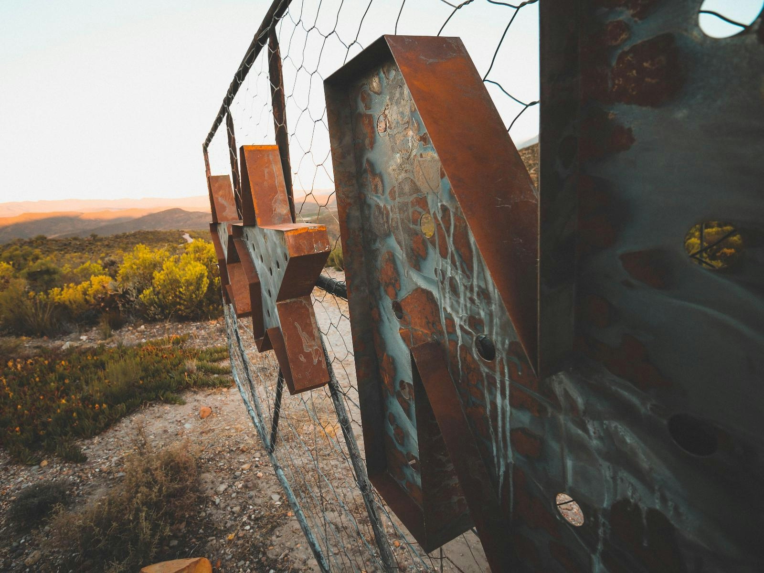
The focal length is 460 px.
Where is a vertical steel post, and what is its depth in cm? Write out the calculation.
Location: (281, 112)
Edges: (271, 26), (292, 221)
Apparent size = √((292 − 271)² + (221 − 26)²) = 196 px
True size ≈ 42.1 cm
Distance from the camera = focal length × true size ÷ apparent size = 460 × 42.1 ÷ 196 = 98.8 cm
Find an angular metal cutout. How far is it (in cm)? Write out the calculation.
Location: (431, 261)
Edges: (420, 40), (443, 540)
Apparent size = √((443 − 420)² + (540 − 40)²) = 501 px
True size ≈ 57.4 cm
Distance from the camera = focal length × true size ÷ apparent size = 460 × 57.4 ÷ 501 = 52.7 cm
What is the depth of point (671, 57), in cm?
31.4
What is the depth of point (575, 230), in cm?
37.9
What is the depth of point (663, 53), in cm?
31.7
